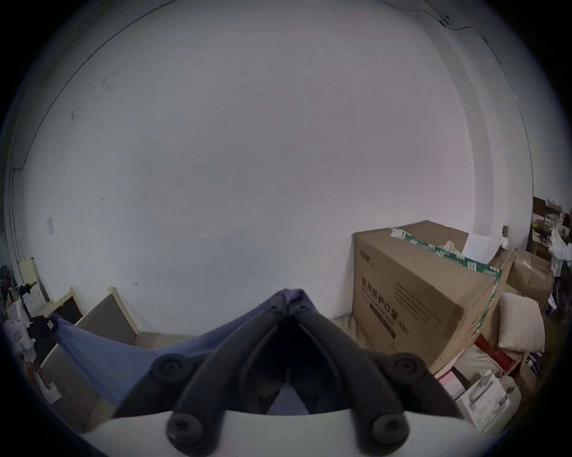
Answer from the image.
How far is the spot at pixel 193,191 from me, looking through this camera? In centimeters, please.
65.2 cm.

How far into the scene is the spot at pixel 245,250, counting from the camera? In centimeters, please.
74.2 cm.

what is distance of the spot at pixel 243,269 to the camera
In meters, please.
0.761 m.

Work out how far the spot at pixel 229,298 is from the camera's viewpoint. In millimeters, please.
788 mm.

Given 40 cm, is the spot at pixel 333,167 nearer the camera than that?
Nope.

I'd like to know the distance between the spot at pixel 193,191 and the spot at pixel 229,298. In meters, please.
0.546 m.

